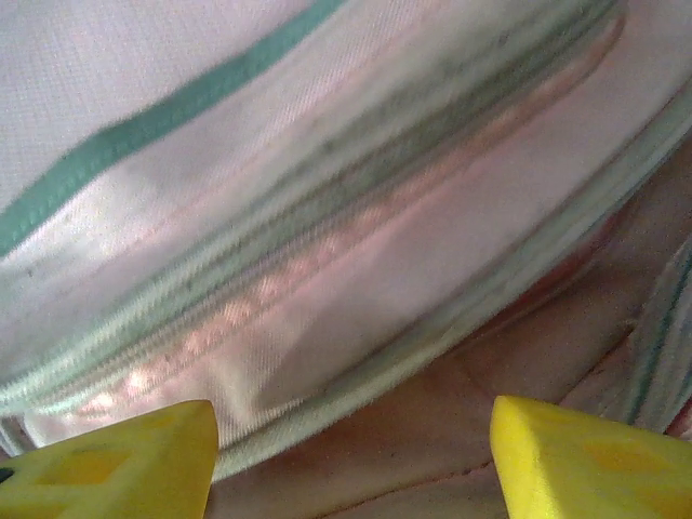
How far does the point at column 664, row 484 lie from the point of view of this shot?
A. 0.06 m B. 0.34 m C. 0.19 m D. 0.10 m
A
What's the z-distance of the point at column 559, row 476 from the camera?
A. 0.27 m B. 0.07 m C. 0.13 m D. 0.55 m
B
How far does the point at column 558, row 478 lie from the point of view of this shot?
A. 0.05 m B. 0.07 m
B
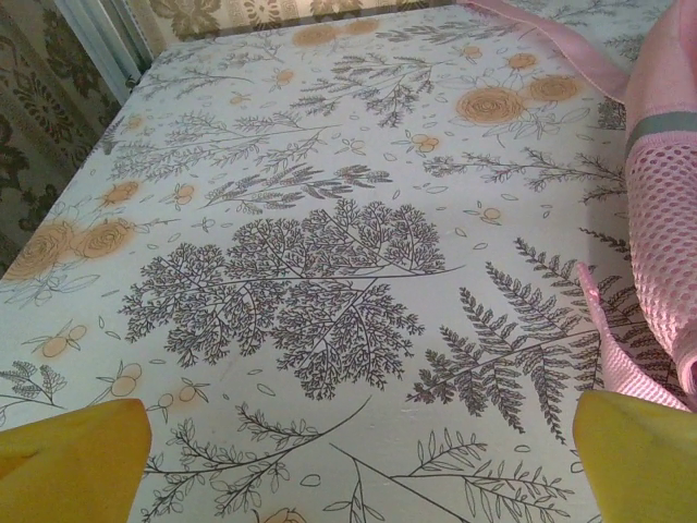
How far does the point at column 153, row 208 lie from the point of view of this shot?
A. 0.25 m B. 0.39 m
A
What's the z-distance of the point at column 514, row 374 from the camera?
A. 0.29 m B. 0.16 m C. 0.08 m D. 0.04 m
B
How far does the point at column 523, row 96 lie from the point of view of this shot?
A. 0.26 m B. 0.53 m C. 0.13 m
A
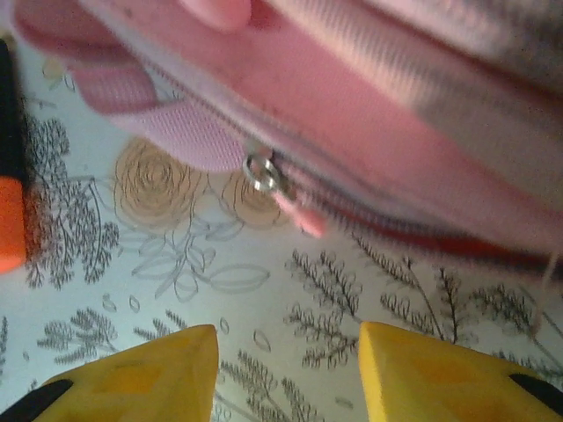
How far does the point at column 171, row 396 lie from the point of view of this shot?
A. 0.10 m B. 0.18 m C. 0.06 m
C
What's the z-distance of the point at column 493, row 335 from the camera?
A. 0.09 m B. 0.03 m C. 0.05 m D. 0.16 m
A
How far does the point at column 373, row 350 lie from the point of view of this shot?
A. 0.27 m B. 0.15 m C. 0.08 m D. 0.50 m
C
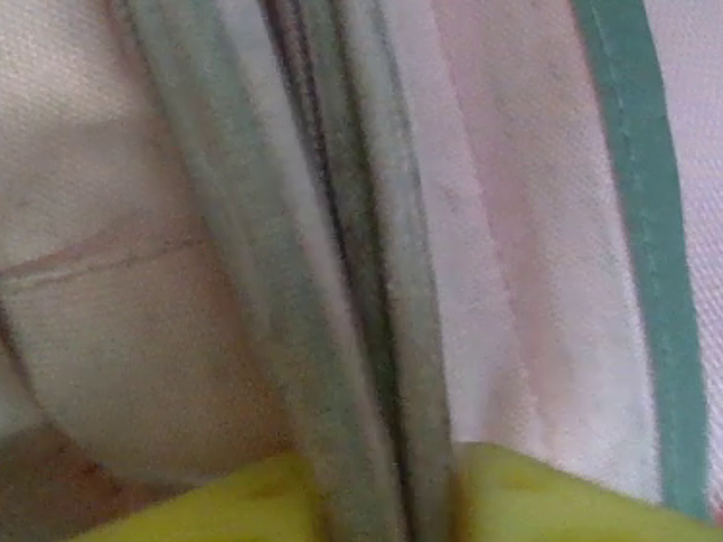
How far does the point at column 394, row 328 lie from the point of view of this shot?
A. 0.05 m B. 0.09 m C. 0.30 m D. 0.16 m
B
What's the z-distance of the point at column 243, row 172 from the camera?
A. 0.04 m B. 0.08 m C. 0.16 m
B
How far does the point at column 176, row 514 lie from the point of view of this shot?
A. 0.13 m B. 0.08 m C. 0.22 m D. 0.37 m
B
